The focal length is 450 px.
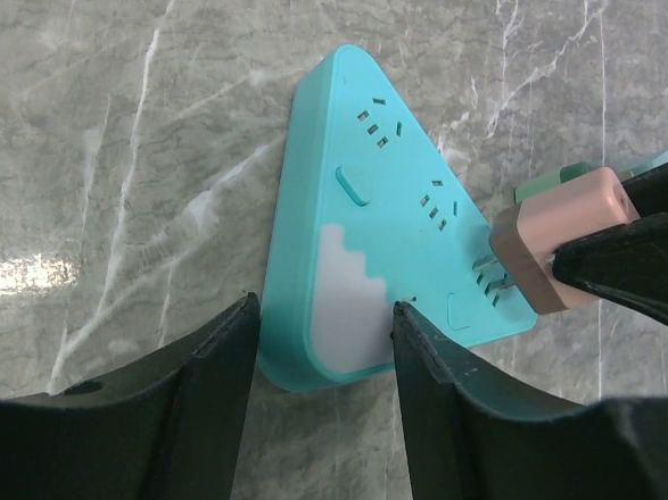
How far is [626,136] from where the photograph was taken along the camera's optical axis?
1.105 feet

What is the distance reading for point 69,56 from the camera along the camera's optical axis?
160mm

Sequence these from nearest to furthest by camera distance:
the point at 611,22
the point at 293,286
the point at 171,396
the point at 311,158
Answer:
the point at 171,396, the point at 293,286, the point at 311,158, the point at 611,22

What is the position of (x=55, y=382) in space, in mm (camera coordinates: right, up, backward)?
(-89, -42, -141)

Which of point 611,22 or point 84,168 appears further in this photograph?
point 611,22

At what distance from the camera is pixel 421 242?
0.174 meters

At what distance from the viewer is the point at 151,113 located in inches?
6.70

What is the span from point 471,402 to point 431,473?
0.028m

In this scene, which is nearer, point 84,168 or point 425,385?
point 425,385

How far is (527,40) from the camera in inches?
11.62

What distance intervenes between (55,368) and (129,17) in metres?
0.131

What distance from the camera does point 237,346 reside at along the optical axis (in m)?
0.119

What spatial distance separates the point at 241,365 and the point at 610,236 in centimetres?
12.1

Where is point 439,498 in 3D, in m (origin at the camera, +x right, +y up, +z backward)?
(0.019, -0.044, -0.078)

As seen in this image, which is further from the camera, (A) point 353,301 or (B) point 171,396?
(A) point 353,301

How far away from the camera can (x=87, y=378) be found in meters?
0.146

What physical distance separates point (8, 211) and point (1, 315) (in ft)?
0.108

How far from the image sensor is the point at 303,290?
13.7cm

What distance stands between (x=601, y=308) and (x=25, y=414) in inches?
12.52

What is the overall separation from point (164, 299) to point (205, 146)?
6.2cm

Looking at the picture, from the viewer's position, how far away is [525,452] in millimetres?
48

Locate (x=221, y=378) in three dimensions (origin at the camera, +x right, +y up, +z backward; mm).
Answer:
(-26, -30, -105)

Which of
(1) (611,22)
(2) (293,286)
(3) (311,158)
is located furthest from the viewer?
(1) (611,22)
